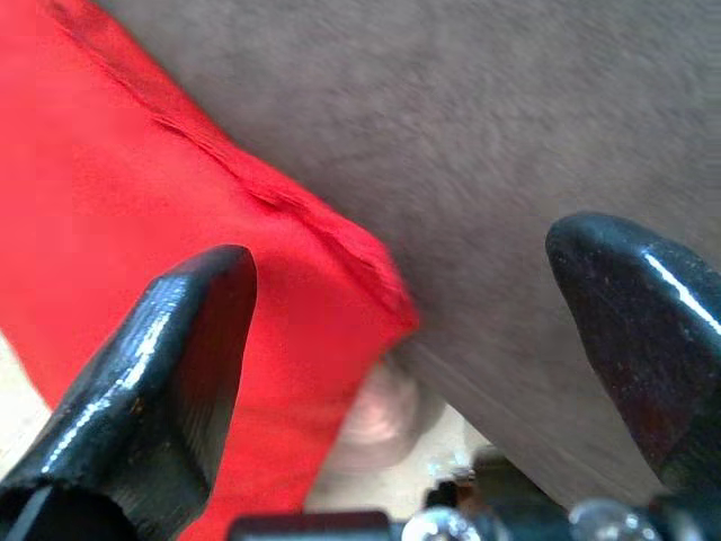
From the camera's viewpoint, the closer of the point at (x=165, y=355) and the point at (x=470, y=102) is the point at (x=165, y=355).
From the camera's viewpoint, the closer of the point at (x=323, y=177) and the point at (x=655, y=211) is the point at (x=655, y=211).
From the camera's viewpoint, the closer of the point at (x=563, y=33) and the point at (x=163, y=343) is the point at (x=163, y=343).
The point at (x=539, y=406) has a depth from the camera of 5.2 inches.
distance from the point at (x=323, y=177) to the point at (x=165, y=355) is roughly 3.5 inches
